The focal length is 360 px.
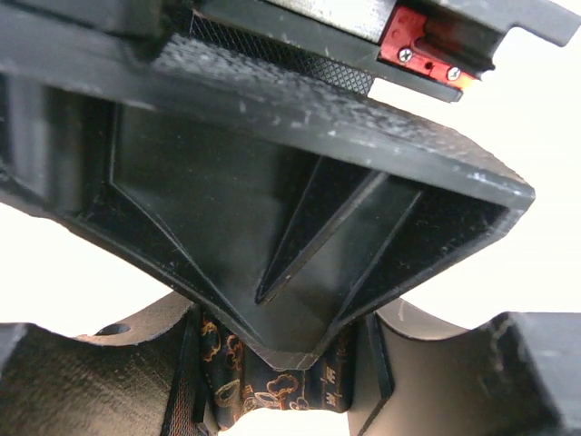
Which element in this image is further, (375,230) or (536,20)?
(375,230)

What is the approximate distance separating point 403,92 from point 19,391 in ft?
0.53

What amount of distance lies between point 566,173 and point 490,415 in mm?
166

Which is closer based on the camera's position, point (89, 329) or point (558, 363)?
point (558, 363)

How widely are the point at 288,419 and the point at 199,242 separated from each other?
13.3 cm

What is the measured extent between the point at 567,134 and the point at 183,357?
0.18 m

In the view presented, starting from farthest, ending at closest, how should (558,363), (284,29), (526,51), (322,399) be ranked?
(526,51), (322,399), (284,29), (558,363)

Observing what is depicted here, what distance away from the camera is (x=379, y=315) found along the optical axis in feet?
0.26

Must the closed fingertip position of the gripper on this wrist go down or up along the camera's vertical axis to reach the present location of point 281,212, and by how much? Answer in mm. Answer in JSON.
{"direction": "up", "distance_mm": 20}

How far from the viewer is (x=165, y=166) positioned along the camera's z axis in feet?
0.17

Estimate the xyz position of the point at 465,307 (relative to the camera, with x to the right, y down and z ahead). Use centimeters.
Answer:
(8.0, 4.0, 16.3)

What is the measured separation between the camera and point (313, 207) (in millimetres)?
61

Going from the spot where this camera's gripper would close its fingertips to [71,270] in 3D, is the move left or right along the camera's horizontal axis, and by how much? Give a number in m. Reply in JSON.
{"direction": "left", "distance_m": 0.097}

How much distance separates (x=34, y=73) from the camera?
29mm

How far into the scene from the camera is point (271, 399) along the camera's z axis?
0.373 ft

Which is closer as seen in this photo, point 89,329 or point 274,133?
point 274,133

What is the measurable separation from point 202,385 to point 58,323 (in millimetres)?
122

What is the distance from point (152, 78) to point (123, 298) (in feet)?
0.51

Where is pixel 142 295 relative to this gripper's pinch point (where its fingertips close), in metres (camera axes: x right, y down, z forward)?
(-0.065, 0.017, 0.014)

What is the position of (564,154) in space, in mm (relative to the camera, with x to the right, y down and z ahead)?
(122, -29, 158)

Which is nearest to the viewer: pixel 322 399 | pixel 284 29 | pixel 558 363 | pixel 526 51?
pixel 558 363

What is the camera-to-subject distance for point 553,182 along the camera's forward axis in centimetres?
15.8

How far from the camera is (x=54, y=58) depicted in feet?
0.09

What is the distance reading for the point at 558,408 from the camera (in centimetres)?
2.9

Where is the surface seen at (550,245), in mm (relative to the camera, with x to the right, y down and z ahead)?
(117, 12, 159)

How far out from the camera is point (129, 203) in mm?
55

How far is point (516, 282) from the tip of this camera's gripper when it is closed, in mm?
107
